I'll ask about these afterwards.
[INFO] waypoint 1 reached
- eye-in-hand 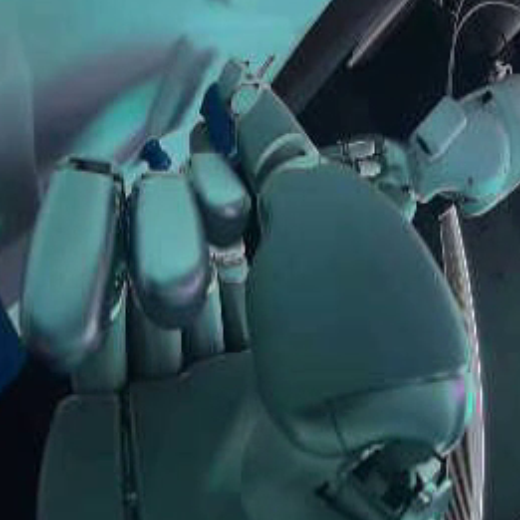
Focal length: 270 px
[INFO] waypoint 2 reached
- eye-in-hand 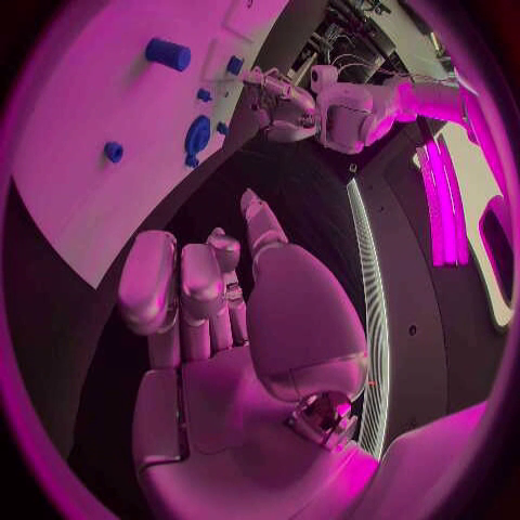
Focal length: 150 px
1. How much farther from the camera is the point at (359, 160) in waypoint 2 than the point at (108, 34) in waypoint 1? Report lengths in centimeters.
199.4 centimetres.
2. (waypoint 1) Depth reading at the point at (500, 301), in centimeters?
135.5 centimetres.
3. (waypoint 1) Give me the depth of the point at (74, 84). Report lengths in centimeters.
6.7 centimetres.
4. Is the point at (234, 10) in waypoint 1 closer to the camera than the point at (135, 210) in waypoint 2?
Yes.
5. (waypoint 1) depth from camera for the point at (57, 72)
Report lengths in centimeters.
5.7 centimetres.
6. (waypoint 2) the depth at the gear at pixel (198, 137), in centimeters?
19.6 centimetres.
